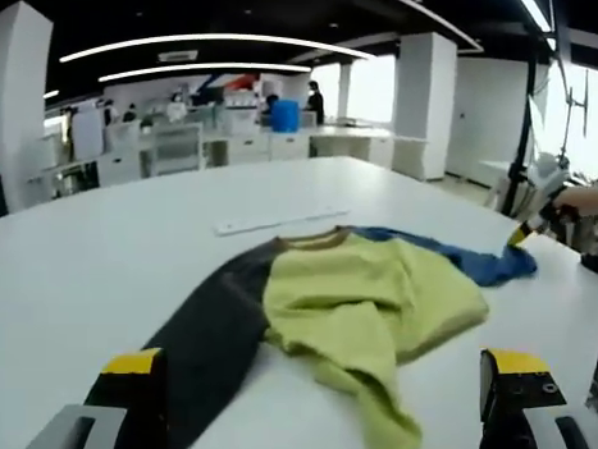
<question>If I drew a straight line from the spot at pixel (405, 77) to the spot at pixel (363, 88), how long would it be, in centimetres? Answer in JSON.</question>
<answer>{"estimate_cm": 155.0}</answer>
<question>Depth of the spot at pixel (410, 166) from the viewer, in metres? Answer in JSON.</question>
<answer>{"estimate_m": 3.905}</answer>
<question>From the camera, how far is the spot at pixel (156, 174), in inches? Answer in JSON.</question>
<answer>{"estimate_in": 79.4}</answer>
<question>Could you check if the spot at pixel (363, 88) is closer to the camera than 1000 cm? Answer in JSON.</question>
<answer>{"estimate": true}</answer>
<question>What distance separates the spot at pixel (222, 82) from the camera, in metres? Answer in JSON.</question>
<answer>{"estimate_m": 5.449}</answer>
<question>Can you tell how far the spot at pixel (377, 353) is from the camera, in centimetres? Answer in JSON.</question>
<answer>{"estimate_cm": 20.4}</answer>
